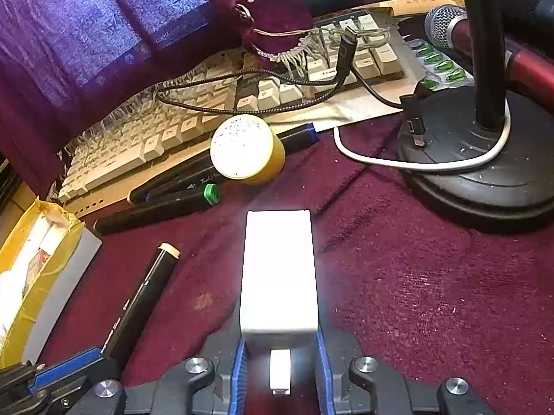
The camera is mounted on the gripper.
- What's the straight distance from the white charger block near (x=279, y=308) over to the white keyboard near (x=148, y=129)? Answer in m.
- Somewhere around 0.28 m.
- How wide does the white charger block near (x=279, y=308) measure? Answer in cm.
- Just about 2 cm.
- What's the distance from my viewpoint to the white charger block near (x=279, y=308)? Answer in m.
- It's about 0.09 m away.
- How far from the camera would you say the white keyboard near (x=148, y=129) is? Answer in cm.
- About 29 cm from the camera.
